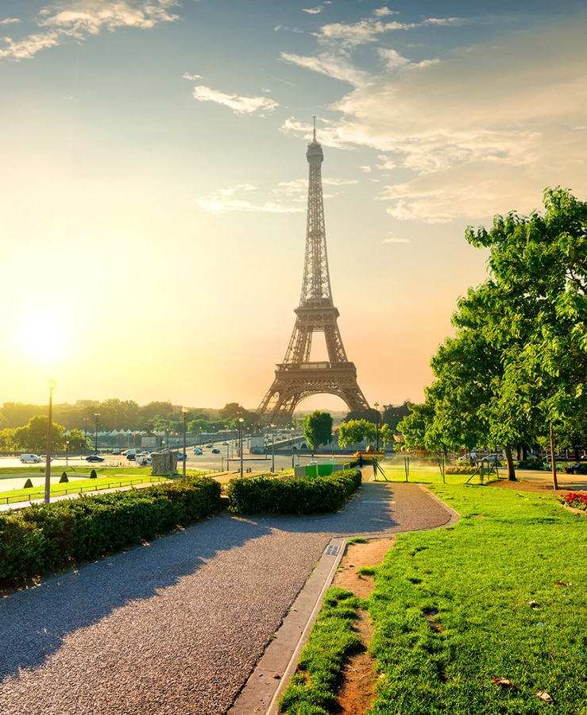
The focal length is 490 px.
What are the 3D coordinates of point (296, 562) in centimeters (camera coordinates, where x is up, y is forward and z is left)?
(-472, 1140, -7)

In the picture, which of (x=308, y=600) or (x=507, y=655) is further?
(x=308, y=600)

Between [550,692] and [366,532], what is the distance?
395 inches

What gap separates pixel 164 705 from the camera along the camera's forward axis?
17.4 feet

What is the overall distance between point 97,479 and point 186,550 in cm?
3285

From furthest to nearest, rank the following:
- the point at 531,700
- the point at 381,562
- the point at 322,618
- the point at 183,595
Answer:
1. the point at 381,562
2. the point at 183,595
3. the point at 322,618
4. the point at 531,700

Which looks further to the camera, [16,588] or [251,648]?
[16,588]

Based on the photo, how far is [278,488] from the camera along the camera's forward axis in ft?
60.8

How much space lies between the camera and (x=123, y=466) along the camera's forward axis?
66.3 m

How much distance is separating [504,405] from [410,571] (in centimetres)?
664

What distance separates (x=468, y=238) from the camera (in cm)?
1550

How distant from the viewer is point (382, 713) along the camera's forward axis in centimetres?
493

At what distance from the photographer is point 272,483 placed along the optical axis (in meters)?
18.7

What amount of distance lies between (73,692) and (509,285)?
40.3ft

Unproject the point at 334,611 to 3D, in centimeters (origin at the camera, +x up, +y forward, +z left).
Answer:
(-402, 782, -64)

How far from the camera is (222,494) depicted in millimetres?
19766

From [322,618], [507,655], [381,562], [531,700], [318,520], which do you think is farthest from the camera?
[318,520]

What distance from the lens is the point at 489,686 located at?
531cm

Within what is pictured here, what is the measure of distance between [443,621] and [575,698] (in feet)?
7.11

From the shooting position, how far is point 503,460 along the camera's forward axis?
200ft

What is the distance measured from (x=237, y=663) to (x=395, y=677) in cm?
198

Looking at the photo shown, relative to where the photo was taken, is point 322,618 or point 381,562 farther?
point 381,562

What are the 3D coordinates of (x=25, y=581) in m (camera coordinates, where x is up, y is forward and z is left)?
(-4.55, 10.01, 5.43)
